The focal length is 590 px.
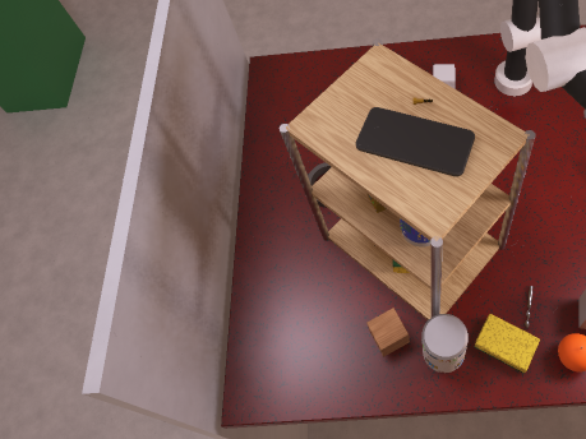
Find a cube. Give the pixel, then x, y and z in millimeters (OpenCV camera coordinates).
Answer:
(388, 332), at (166, 194, 1018)

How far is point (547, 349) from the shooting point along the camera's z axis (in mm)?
999

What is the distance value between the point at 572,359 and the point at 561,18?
564 mm

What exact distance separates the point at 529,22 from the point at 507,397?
0.689m

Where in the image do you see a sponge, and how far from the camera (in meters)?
(507, 343), 0.994 meters

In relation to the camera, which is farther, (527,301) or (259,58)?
(259,58)

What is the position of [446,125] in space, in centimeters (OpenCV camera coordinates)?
(20.8, -12.7, 77.4)

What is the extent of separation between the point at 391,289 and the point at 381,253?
73 millimetres

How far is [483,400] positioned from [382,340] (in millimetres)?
197

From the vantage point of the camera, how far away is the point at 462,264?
1081 millimetres

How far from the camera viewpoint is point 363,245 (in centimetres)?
114.1

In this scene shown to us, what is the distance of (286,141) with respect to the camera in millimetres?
854

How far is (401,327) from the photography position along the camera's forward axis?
3.337ft

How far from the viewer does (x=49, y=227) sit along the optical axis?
242.1 cm

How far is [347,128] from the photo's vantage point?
81.5 centimetres

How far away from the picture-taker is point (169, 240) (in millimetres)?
928

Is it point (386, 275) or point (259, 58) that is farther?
point (259, 58)

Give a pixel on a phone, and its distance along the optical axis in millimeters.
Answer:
(415, 141), 774 millimeters

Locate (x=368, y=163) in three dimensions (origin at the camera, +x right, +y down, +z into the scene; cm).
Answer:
(10.2, -7.5, 78.3)
